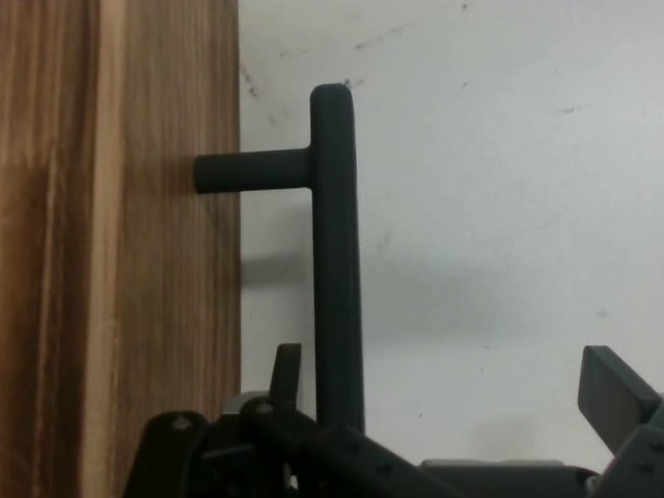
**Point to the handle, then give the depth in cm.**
337,258, 20.0 centimetres

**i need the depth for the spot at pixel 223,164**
Around 21.3 centimetres.

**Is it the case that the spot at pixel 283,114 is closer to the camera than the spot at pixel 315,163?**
No.

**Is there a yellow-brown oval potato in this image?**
No.

